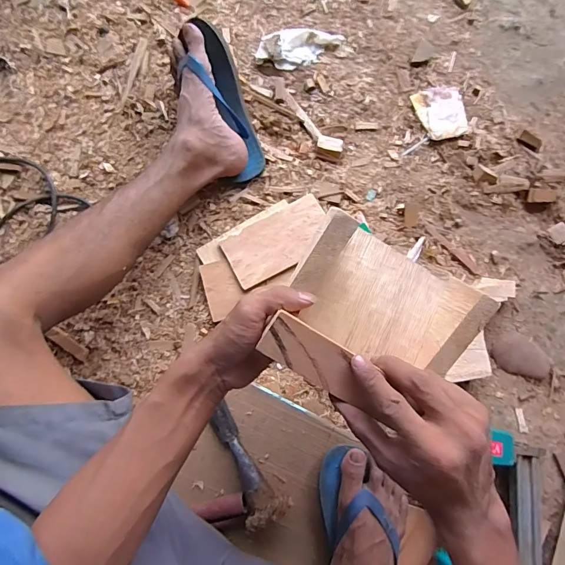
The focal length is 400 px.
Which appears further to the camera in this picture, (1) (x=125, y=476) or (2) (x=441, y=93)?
(2) (x=441, y=93)

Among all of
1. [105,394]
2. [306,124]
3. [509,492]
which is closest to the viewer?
[105,394]

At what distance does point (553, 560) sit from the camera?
0.517 metres

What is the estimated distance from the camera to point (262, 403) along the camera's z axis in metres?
0.549

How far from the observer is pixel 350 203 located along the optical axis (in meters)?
0.650

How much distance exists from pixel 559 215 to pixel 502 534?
552 mm

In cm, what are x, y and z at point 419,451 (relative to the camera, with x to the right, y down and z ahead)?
(9.1, 11.3, 26.6)

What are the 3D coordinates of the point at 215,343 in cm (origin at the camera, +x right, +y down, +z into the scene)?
(-5.7, 5.2, 33.9)

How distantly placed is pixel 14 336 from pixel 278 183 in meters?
0.427

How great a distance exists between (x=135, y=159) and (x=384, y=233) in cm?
43.4

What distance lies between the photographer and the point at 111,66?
0.694 m

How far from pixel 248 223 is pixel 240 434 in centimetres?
31.4

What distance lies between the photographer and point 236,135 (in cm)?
61.6

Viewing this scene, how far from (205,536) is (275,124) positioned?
61.8 centimetres

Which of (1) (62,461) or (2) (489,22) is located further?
(2) (489,22)

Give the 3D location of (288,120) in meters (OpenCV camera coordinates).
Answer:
(0.011, -0.281, 0.690)

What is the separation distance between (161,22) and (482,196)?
64.1 centimetres

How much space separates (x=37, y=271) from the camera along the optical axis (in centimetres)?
46.1

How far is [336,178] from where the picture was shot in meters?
0.658

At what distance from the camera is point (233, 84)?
633 mm

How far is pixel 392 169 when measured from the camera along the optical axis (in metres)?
0.671

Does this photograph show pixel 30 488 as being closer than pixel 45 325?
Yes

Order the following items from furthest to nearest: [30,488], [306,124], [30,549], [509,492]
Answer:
[306,124], [509,492], [30,488], [30,549]
